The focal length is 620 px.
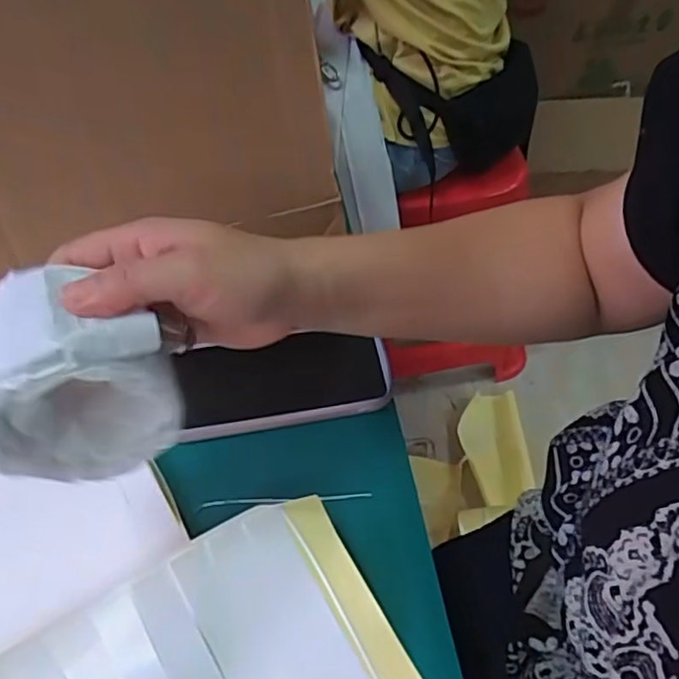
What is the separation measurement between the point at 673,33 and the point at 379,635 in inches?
52.53

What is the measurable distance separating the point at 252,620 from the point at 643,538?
21.8 cm

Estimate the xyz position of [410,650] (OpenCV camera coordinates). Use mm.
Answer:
(41, 178, 358)

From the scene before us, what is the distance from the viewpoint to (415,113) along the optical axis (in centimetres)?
87.3

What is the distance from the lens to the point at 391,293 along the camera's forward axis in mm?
324

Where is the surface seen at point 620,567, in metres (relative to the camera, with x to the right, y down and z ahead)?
(0.110, 0.089, 0.244)

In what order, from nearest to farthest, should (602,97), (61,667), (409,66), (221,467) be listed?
1. (61,667)
2. (221,467)
3. (409,66)
4. (602,97)

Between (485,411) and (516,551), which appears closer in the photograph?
(516,551)

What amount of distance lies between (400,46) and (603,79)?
670mm

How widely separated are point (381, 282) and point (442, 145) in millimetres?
661

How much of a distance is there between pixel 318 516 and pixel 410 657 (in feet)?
0.305

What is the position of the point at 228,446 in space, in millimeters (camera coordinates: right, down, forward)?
(-80, 77, 448)

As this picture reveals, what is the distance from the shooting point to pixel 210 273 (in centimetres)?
26.4

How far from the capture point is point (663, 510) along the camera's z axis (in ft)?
0.763

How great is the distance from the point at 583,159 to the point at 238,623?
1.332 meters

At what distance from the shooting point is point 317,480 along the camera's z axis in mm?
429

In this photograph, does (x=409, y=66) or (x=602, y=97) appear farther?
(x=602, y=97)

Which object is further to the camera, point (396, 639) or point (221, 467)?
point (221, 467)

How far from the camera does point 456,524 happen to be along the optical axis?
44.82 inches

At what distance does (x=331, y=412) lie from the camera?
1.486 ft

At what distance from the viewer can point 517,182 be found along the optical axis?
1.007 meters

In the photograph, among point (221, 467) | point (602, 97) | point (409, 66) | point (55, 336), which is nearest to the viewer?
point (55, 336)

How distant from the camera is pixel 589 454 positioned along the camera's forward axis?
40.9cm
